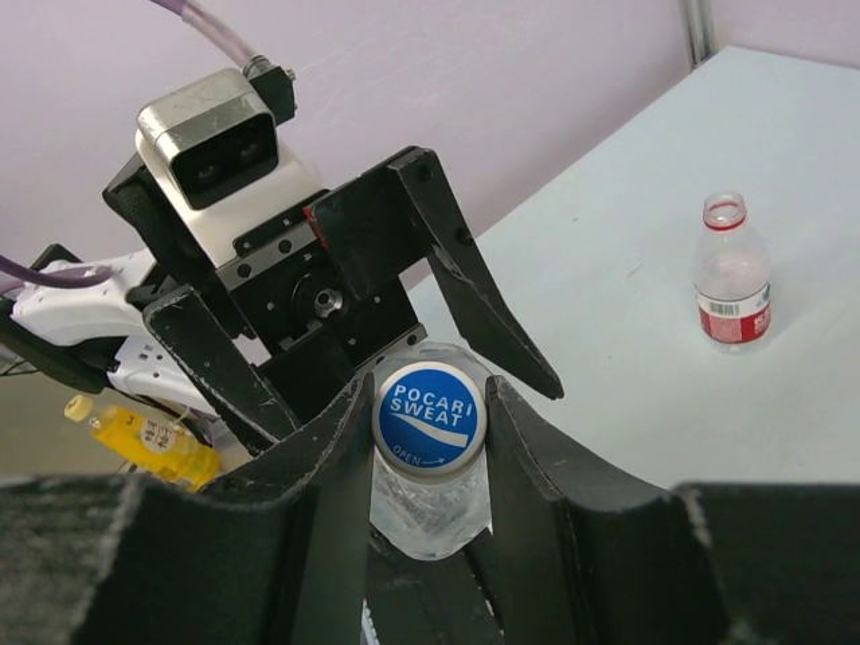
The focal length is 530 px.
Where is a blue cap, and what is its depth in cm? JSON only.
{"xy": [427, 406], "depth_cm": 12.9}
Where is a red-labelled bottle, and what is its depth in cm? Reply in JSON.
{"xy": [733, 262], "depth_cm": 43.7}
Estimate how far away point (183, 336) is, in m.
0.20
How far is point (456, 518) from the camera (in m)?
0.17
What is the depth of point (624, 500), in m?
0.07
